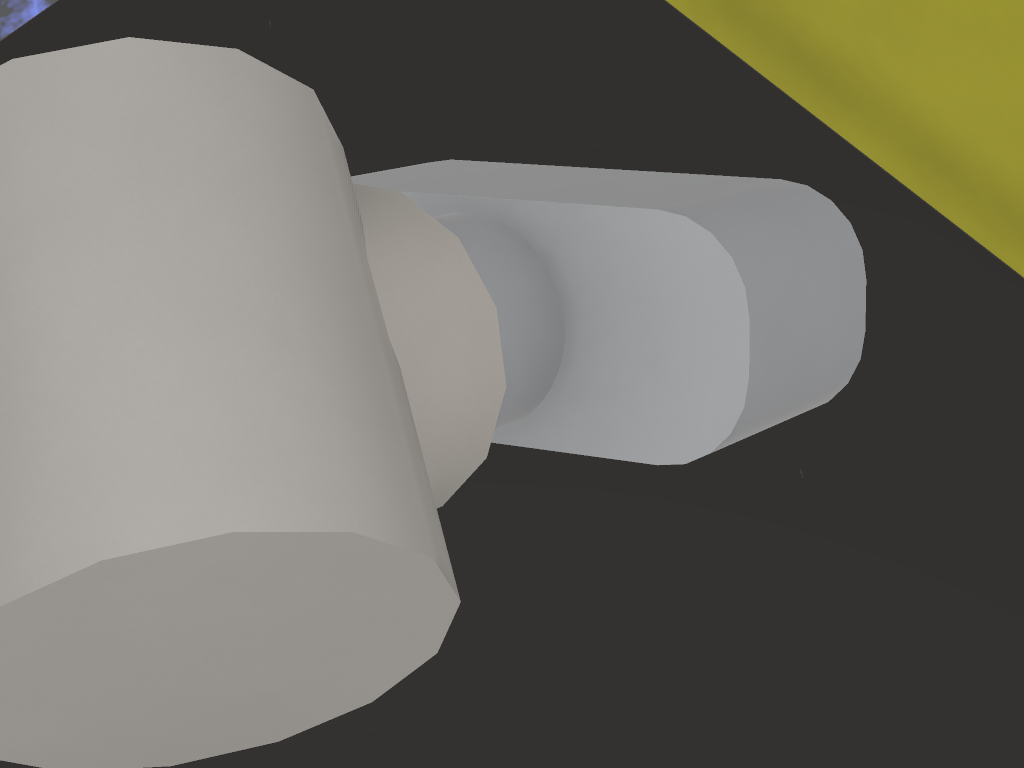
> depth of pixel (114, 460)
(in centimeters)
Roughly 39.9cm from the viewpoint.
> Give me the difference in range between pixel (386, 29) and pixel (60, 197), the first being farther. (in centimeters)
Around 77.5cm, I think.
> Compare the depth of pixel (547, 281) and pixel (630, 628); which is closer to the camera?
Pretty sure it's pixel (547, 281).
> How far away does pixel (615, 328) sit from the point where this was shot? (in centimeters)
Pixel (615, 328) sits about 53.5cm away.
